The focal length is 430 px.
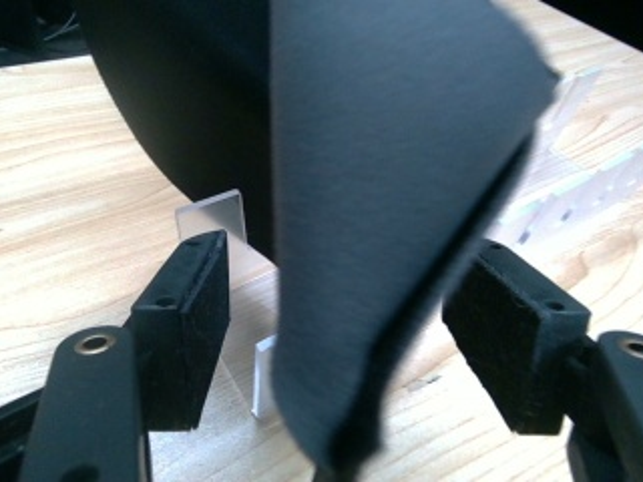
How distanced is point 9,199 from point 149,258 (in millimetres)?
95

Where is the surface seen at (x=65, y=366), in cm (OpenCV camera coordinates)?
(-3.7, 1.8, 5.9)

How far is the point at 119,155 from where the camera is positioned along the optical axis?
0.903 feet

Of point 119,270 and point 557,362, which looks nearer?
point 557,362

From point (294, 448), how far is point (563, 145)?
312 millimetres

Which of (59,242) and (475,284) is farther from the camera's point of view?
(59,242)

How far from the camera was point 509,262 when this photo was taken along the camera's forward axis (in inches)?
3.48

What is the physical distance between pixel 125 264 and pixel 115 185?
62mm

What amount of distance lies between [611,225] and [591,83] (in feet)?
0.319

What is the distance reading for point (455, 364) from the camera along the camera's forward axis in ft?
0.697

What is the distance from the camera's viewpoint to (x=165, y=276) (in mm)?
80

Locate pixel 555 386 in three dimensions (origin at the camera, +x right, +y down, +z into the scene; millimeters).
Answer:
(39, 24, 74)

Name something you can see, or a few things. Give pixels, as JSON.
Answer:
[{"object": "dark sheet", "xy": [372, 201]}, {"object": "clear plastic strip", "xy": [216, 215]}]

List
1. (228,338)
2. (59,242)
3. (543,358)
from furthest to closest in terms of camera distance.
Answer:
(59,242), (228,338), (543,358)

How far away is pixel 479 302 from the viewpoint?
89mm

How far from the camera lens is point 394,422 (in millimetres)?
190

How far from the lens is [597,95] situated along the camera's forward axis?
0.414 m

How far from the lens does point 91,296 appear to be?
20.7 centimetres
